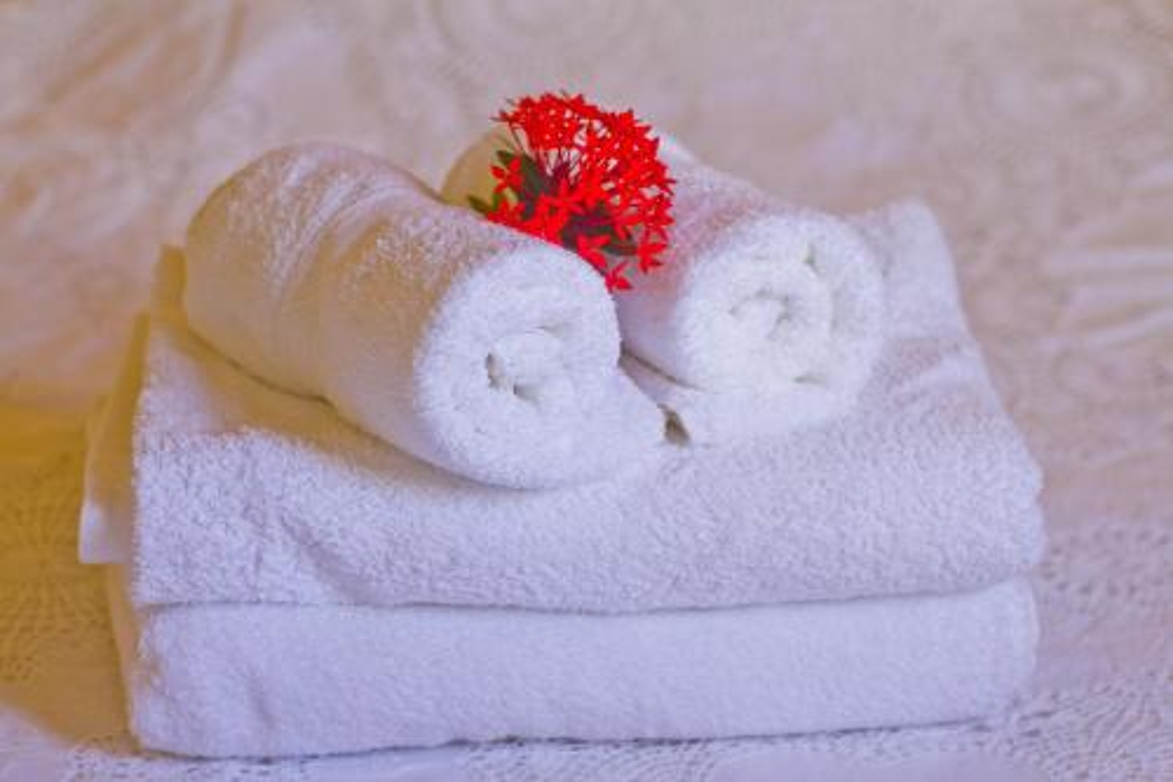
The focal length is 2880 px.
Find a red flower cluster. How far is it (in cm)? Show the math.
Position in the image: (582, 184)
Edge pixels: (500, 113), (662, 252)
Size in pixels = √((662 - 500)² + (252 - 113)²) = 213 px
True size ≈ 7.9 cm
Depth = focal length × true size / size in pixels = 2880 × 7.9 / 213 = 106.8 cm
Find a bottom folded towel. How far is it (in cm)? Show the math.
Position in the image: (561, 675)
Edge pixels: (132, 682), (1033, 661)
Size in pixels = √((1033 - 132)² + (682 - 661)²) = 901 px
True size ≈ 33.0 cm
Depth = focal length × true size / size in pixels = 2880 × 33.0 / 901 = 105.5 cm
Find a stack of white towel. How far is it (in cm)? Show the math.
Position in the image: (554, 477)
Edge pixels: (90, 463), (1033, 491)
Size in pixels = √((1033 - 90)² + (491 - 463)²) = 943 px
True size ≈ 34.4 cm
Depth = focal length × true size / size in pixels = 2880 × 34.4 / 943 = 105.1 cm
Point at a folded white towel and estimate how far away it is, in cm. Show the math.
Position in the image: (597, 538)
Edge pixels: (83, 524), (1033, 468)
Size in pixels = √((1033 - 83)² + (524 - 468)²) = 952 px
True size ≈ 34.4 cm
Depth = focal length × true size / size in pixels = 2880 × 34.4 / 952 = 104.1 cm
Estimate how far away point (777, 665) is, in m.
1.065
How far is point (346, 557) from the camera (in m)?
1.026
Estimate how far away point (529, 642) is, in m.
1.046
